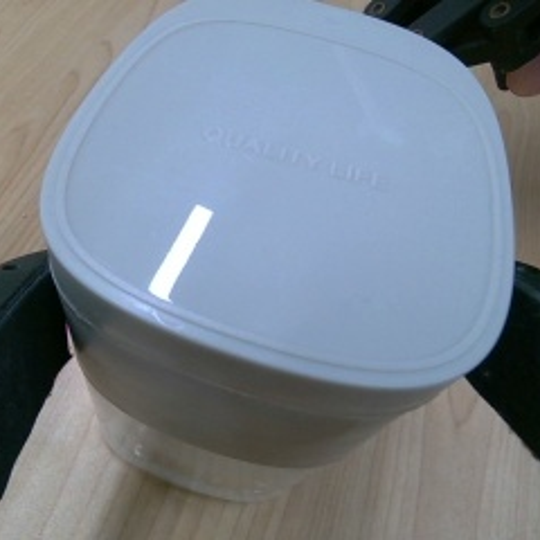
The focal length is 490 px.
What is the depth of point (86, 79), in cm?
26.2
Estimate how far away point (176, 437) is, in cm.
9.3
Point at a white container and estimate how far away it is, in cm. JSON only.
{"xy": [284, 226], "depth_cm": 7.2}
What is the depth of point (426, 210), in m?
0.075
